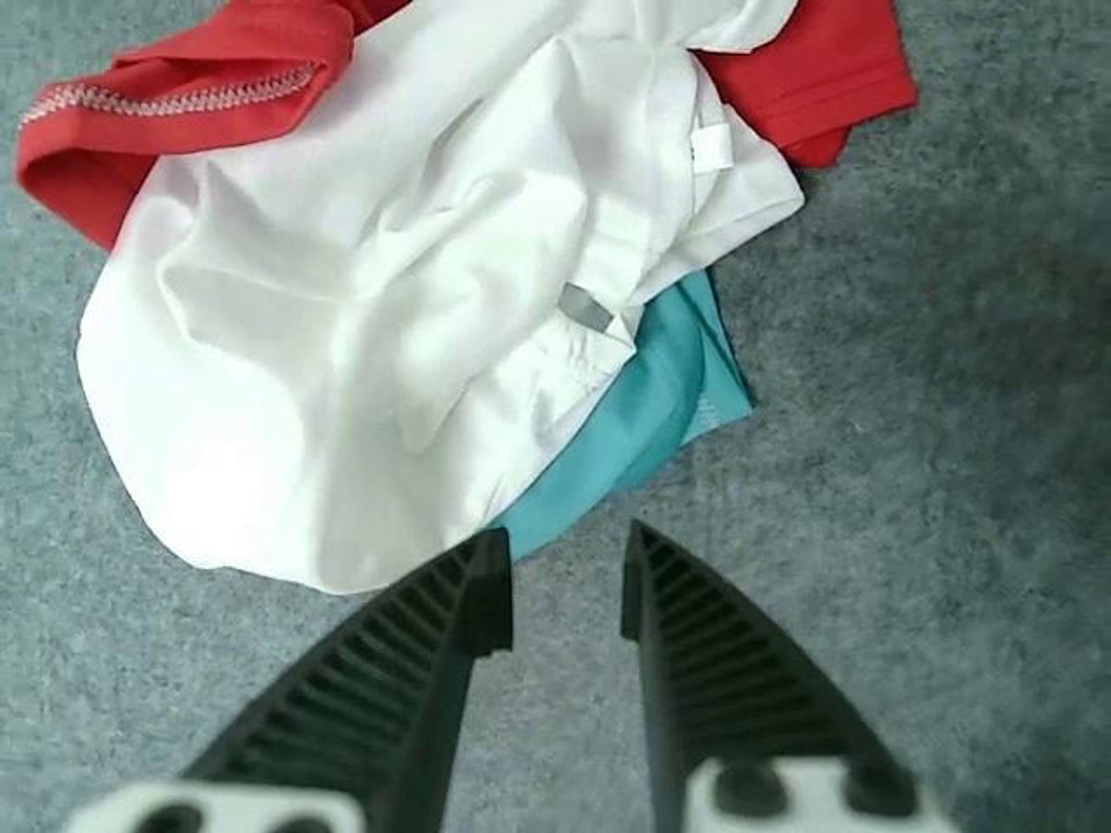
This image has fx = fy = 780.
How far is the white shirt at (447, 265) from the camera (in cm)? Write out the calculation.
True size ~ 21.0 cm
Edge pixels: (118, 470), (717, 98)
Size in pixels = sqrt((717 - 118)**2 + (470 - 98)**2) = 705 px
Distance from the camera = focal length * true size / size in pixels = 780 * 21.0 / 705 = 23.2 cm
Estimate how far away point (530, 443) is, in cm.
25.2
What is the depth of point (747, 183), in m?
0.26
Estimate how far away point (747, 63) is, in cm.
26.6
